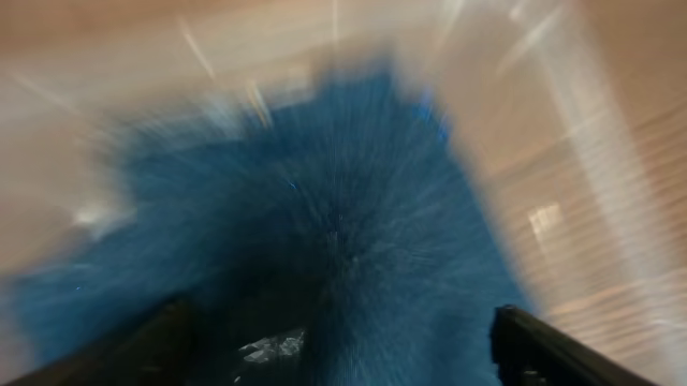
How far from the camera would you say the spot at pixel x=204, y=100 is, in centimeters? 27.8
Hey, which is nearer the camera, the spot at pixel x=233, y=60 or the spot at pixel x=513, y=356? spot at pixel x=513, y=356
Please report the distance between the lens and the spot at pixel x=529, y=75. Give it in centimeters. 31.5
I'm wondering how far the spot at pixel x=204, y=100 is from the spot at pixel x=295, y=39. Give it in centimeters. 9.2
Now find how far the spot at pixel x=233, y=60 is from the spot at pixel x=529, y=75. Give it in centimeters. 26.2
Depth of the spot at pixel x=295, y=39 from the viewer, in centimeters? 29.5
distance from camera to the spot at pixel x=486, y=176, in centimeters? 29.3
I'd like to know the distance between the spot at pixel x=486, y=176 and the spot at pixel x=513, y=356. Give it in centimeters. 22.8
